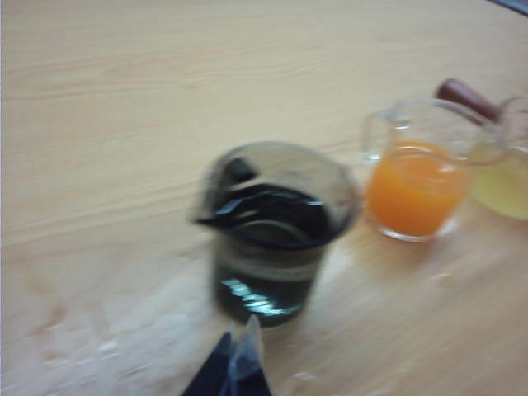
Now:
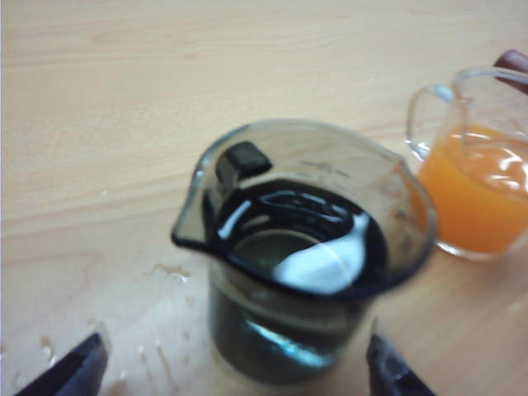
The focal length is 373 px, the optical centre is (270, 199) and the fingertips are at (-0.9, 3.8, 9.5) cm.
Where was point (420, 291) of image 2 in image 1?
[367, 264]
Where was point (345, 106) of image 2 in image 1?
[317, 126]
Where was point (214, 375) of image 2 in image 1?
[214, 323]
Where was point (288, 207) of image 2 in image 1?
[269, 203]
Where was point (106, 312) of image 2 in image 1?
[134, 284]
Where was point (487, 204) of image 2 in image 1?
[415, 198]
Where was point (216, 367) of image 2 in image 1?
[215, 318]
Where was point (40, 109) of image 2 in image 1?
[69, 134]
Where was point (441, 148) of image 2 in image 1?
[384, 158]
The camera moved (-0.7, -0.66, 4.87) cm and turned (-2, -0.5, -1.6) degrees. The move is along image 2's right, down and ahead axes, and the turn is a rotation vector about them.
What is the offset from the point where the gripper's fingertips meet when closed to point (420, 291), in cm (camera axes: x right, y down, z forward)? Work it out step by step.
In image 1: (367, 264)
Lens distortion: small
With the camera's turn undone = (367, 264) rotated by (2, 0.5, 1.6) degrees = (368, 254)
Shift in x = 368 - 420 = -52 px
Pixels from centre = 368 - 270 = 98 px
Depth = (focal length · move right - pixels from centre · move ahead) / shift = (373 · (-0.7) - 98 · 4.87) / (-52) = (-261.1 - 477.26) / (-52) = -738.36 / (-52) = 14.2 cm
Right of the camera = (x - centre x) · depth / focal length = (420 - 270) · 14.2 / 373 = 5.7 cm
Down from the camera = (y - centre y) · depth / focal length = (291 - 199) · 14.2 / 373 = 3.5 cm
From the fingertips = (right, down, depth) - fingertips = (5.7, 3.5, 14.2) - (-0.9, 3.8, 9.5) = (6.6, -0.3, 4.7) cm
Between the fingers? no
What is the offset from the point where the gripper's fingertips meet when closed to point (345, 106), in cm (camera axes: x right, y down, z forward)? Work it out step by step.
In image 1: (317, 126)
Lens distortion: small
With the camera's turn undone = (317, 126) rotated by (2, 0.5, 1.6) degrees = (323, 114)
Shift in x = 323 - 345 = -22 px
Pixels from centre = 323 - 270 = 53 px
Depth = (focal length · move right - pixels from centre · move ahead) / shift = (373 · (-0.7) - 53 · 4.87) / (-22) = (-261.1 - 258.11) / (-22) = -519.21 / (-22) = 23.6 cm
Right of the camera = (x - centre x) · depth / focal length = (345 - 270) · 23.6 / 373 = 4.7 cm
Down from the camera = (y - centre y) · depth / focal length = (106 - 199) · 23.6 / 373 = -5.9 cm
From the fingertips = (right, down, depth) - fingertips = (4.7, -5.9, 23.6) - (-0.9, 3.8, 9.5) = (5.6, -9.7, 14.1) cm
Between the fingers? no
